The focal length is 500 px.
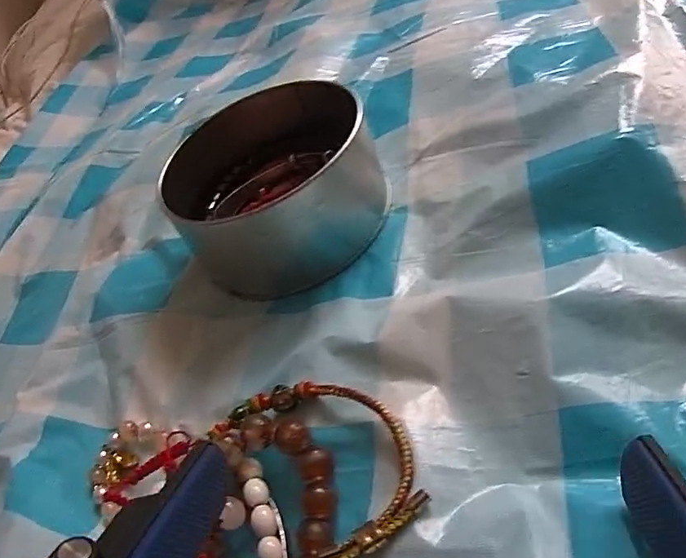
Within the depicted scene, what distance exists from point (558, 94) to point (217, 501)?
0.688ft

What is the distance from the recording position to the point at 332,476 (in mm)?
141

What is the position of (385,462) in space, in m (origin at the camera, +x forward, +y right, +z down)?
(0.139, 0.011, 0.053)

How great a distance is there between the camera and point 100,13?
59.5 centimetres

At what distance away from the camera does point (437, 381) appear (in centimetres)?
15.1

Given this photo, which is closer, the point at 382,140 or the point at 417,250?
the point at 417,250

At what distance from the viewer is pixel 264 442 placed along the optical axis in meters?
0.155

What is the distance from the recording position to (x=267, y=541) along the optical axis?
131 mm

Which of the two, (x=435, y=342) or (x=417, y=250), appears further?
(x=417, y=250)

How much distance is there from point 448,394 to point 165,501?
0.297 feet

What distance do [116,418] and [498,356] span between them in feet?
0.519

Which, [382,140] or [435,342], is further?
[382,140]

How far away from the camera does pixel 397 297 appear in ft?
0.603

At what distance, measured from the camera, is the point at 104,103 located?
0.522 metres

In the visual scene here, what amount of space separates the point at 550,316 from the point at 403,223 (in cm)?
8.4

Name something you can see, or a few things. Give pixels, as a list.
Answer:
- round metal tin (275,191)

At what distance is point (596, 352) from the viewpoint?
0.135 metres

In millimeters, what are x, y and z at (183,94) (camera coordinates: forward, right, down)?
(435, -154, -173)
